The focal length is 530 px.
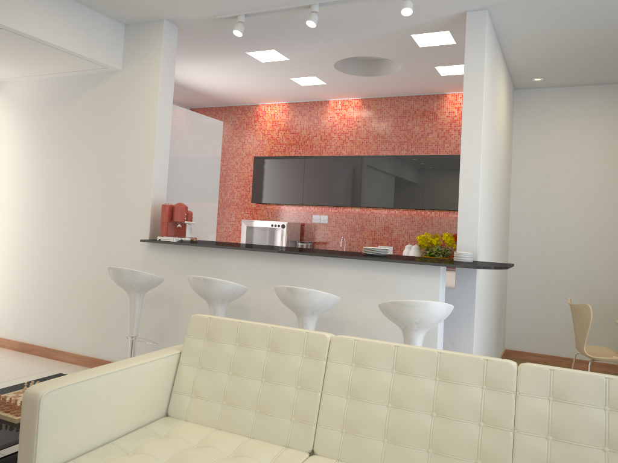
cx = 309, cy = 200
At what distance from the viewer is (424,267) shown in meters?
3.64

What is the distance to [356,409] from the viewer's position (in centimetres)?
224

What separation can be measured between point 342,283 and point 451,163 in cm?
303

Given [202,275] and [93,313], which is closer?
[202,275]

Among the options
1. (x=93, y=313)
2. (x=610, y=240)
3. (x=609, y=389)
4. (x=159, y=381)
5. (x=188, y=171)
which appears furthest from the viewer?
(x=610, y=240)

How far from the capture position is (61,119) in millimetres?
5290

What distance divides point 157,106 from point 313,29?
1.57 metres

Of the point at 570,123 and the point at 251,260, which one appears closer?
the point at 251,260

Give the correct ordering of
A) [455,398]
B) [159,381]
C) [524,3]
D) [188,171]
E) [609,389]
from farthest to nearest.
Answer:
[188,171]
[524,3]
[159,381]
[455,398]
[609,389]

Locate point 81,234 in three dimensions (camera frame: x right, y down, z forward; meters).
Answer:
(-2.15, 0.33, 5.06)

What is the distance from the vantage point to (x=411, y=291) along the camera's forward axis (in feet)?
12.0

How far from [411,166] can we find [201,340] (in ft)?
14.5

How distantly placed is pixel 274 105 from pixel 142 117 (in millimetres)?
3259

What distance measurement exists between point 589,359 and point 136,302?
485cm

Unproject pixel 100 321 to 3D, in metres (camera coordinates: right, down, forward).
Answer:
(-1.91, 1.11, 4.89)

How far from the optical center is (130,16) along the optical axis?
4789 mm

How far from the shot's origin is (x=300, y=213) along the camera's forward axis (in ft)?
24.8

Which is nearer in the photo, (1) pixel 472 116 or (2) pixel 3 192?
(1) pixel 472 116

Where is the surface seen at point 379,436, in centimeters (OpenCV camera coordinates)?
(29, 96, 217)

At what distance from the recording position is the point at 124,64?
497cm

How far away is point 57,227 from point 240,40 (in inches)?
101

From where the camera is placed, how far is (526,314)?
6201mm

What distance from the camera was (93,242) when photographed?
4.99 meters
